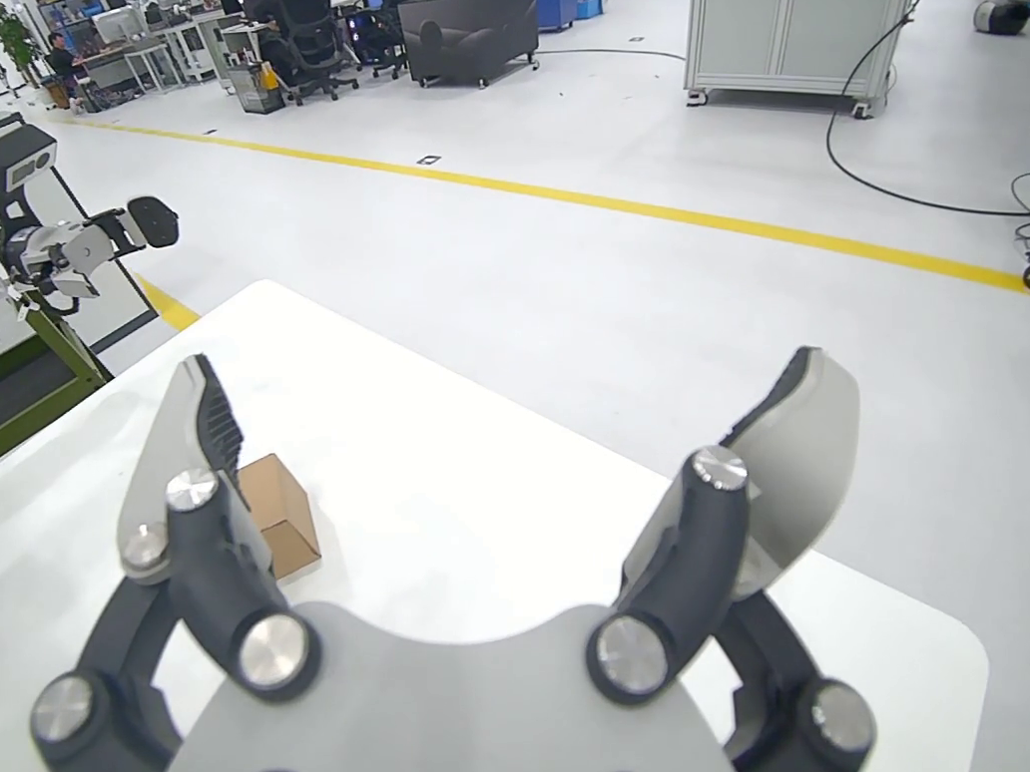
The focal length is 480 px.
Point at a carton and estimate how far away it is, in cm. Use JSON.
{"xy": [283, 511], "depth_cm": 41.6}
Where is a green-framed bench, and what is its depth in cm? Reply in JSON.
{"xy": [13, 407], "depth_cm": 90.8}
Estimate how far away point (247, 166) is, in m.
2.932
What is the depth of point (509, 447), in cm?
51.8
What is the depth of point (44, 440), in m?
0.624
